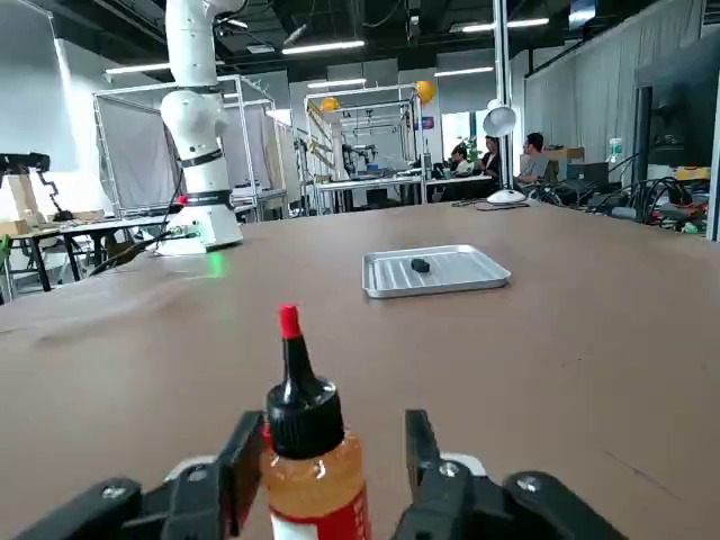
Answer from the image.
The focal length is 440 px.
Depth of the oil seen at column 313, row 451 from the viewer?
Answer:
Roughly 12.2 cm
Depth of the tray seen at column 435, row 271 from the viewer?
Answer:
Roughly 67.1 cm
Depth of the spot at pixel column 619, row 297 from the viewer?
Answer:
Roughly 48.5 cm
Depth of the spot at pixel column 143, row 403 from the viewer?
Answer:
Roughly 35.3 cm
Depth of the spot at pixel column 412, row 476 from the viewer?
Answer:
Roughly 11.8 cm
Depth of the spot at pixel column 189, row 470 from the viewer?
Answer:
Roughly 10.7 cm
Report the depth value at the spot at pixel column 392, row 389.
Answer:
Roughly 33.5 cm
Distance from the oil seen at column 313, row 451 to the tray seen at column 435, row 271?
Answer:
Roughly 56.6 cm
